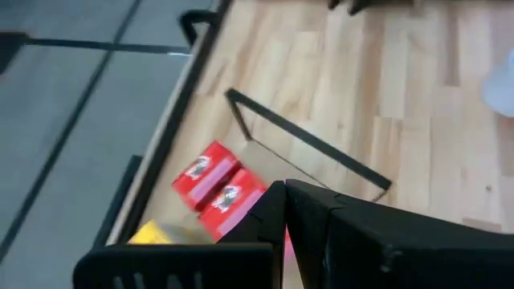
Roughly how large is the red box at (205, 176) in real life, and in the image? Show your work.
Physical size ≈ 6.8 cm
Edges: (183, 199), (231, 152)
Size in pixels = √((231 − 183)² + (199 − 152)²) = 67 px
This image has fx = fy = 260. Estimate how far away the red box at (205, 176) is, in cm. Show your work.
Depth = focal length × physical size ÷ size in pixels = 260 × 6.8 ÷ 67 = 26.4 cm
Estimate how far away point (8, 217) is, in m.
1.38
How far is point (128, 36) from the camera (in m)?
1.79
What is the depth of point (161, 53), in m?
1.68
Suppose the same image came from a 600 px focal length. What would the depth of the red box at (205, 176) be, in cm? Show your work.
Depth = focal length × physical size ÷ size in pixels = 600 × 6.8 ÷ 67 = 60.9 cm
